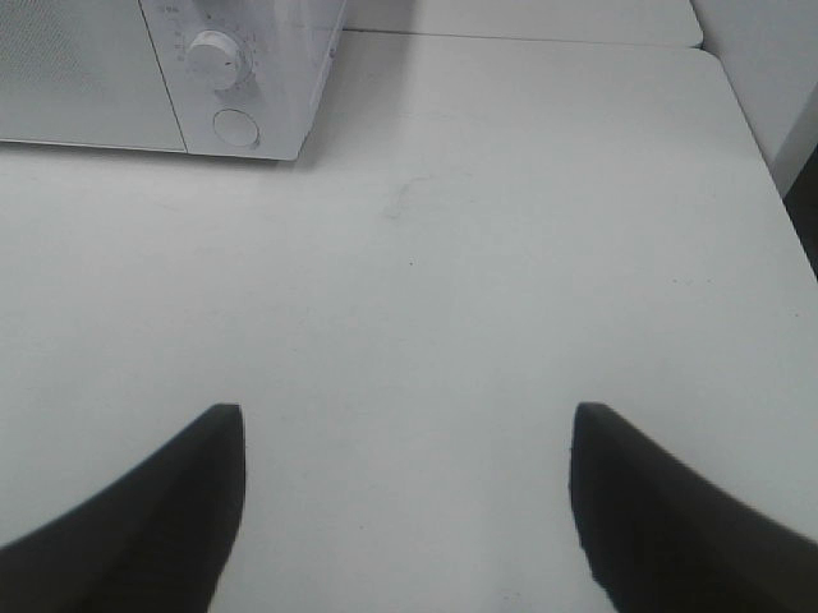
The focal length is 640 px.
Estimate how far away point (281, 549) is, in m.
0.338
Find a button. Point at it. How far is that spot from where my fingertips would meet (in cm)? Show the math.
Where the fingertips would meet: pixel (410, 447), depth ≈ 12.0 cm
Button: pixel (234, 127), depth ≈ 50.2 cm
Ahead = object depth - fingertip depth = 50.2 - 12.0 = 38.2 cm
Right of the fingertips ≈ -13.7 cm
Down from the fingertips ≈ -15.3 cm
Straight-line distance = √(ahead² + right² + down²) = √(38.2² + (-13.7)² + (-15.3)²) = 43.4 cm
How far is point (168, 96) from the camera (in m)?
0.487
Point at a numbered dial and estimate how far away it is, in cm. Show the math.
Pixel: (217, 60)
Edges: (203, 80), (234, 39)
Size in pixels = √((234 - 203)² + (80 - 39)²) = 51 px
Actual size ≈ 3.7 cm
Distance = focal length · actual size / size in pixels = 640 · 3.7 / 51 = 46.4 cm
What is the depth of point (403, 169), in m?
0.540
